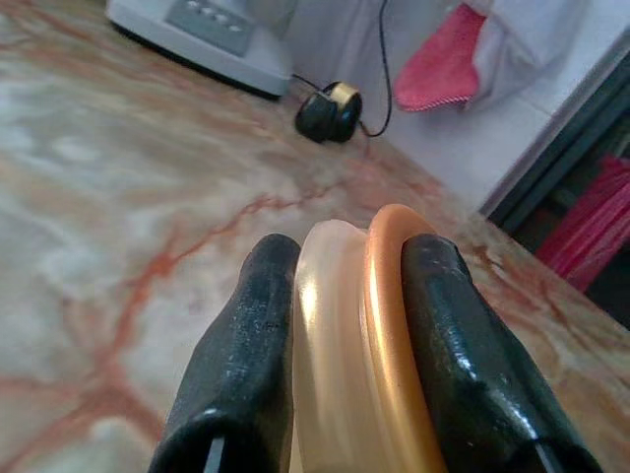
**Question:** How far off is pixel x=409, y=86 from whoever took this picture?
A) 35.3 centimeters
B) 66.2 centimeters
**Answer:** B

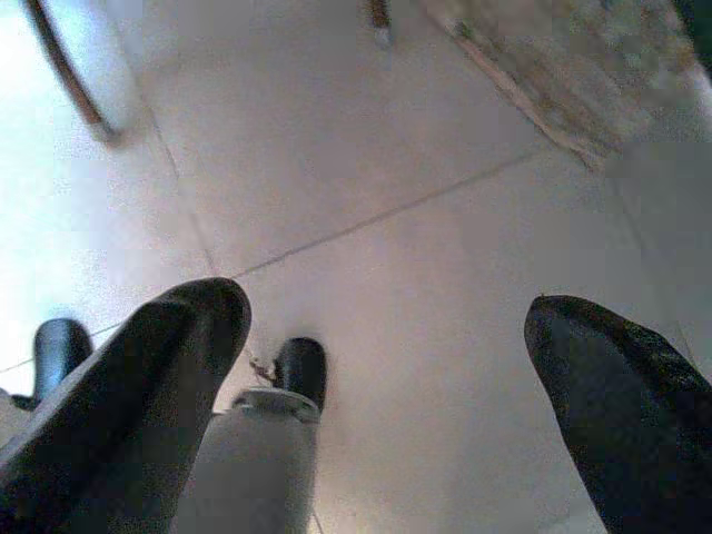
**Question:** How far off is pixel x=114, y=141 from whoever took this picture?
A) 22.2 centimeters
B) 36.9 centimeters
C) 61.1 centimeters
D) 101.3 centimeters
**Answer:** C

